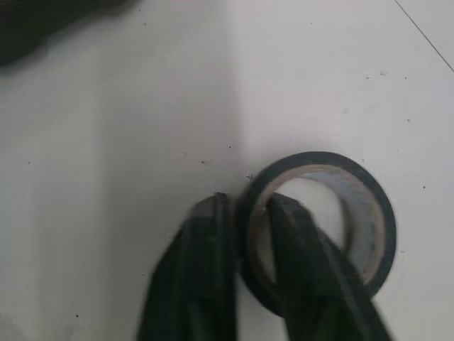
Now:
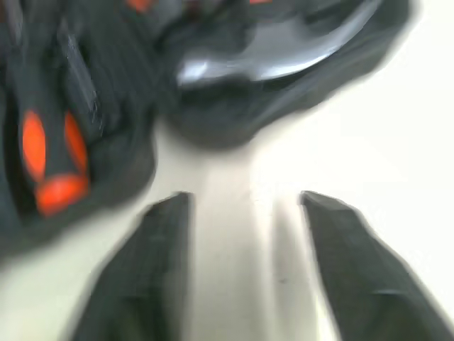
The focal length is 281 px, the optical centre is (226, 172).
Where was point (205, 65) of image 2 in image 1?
out of view
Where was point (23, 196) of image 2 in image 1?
out of view
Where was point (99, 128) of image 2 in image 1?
out of view
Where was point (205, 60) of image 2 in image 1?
out of view
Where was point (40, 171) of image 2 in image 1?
out of view
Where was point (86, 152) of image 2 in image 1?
out of view
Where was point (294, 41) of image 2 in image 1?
out of view
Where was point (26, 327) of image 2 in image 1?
out of view
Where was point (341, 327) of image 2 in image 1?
on the gripper
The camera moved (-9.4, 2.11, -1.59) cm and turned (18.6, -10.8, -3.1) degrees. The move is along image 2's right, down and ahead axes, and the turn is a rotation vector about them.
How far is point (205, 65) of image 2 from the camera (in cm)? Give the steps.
Same point in image 1: out of view, so can't triangulate
Depth by eye ≈ 13.8 cm
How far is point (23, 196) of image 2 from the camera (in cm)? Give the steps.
Same point in image 1: out of view, so can't triangulate
Depth by eye ≈ 12.5 cm
